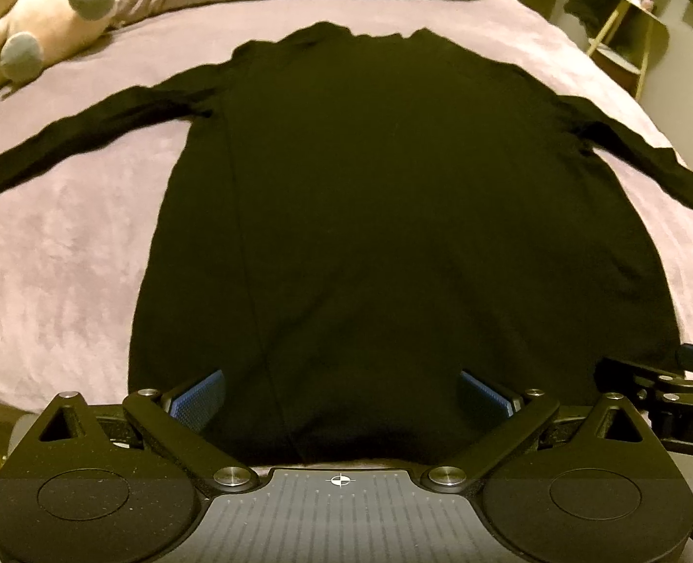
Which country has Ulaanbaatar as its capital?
Ulaanbaatar is the capital of Mongolia.
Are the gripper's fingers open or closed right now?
Open
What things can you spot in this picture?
A dark long-sleeved top, a pale pink bedspread, part of a plush toy and a gripper
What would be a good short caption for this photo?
Dark top laid out before a gripper
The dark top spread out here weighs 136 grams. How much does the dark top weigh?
The dark top weighs 136 grams.
Quick one: depth of the black long-sleeved shirt located at x=377, y=214? A rough figure will do. Use a full sentence.
From where the picture was taken, the black long-sleeved shirt located at x=377, y=214 is about 27 cm away.
